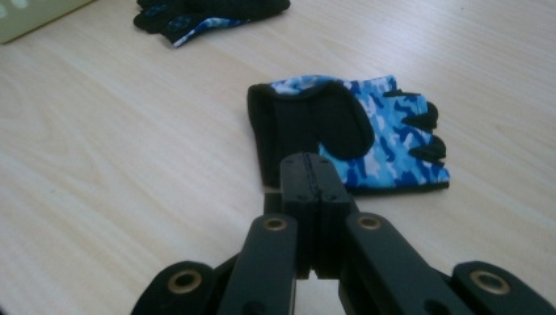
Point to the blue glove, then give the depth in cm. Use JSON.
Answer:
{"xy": [357, 131], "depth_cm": 17.2}

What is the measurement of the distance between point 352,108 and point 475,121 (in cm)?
10.2

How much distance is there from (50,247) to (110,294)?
0.041 meters

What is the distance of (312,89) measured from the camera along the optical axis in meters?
0.179

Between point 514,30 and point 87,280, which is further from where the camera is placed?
point 514,30

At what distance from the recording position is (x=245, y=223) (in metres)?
0.153

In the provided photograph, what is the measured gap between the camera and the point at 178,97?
0.644ft

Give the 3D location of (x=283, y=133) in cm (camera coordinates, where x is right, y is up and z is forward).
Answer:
(0.4, 1.4, 16.1)

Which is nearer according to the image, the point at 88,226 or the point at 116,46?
the point at 88,226

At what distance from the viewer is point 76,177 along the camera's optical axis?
160mm

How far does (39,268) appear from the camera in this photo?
13.4 centimetres

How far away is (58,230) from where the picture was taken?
0.144 metres

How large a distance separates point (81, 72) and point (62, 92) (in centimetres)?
2.0

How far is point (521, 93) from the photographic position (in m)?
0.226

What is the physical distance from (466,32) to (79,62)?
13.10 inches

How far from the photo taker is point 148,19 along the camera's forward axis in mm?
228

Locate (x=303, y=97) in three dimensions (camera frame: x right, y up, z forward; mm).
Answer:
(16, 37, 174)

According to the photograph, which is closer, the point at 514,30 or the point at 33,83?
the point at 33,83
